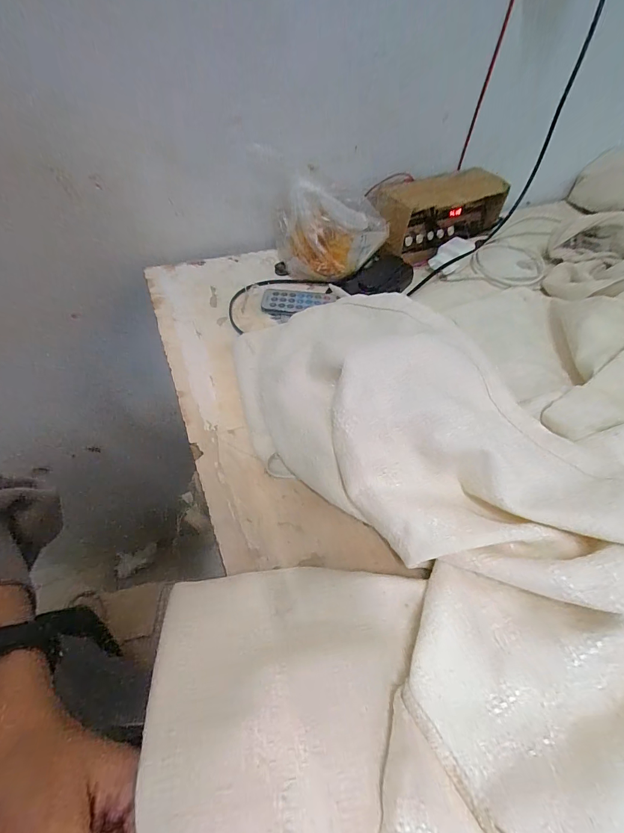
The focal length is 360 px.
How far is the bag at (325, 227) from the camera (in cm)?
43.6
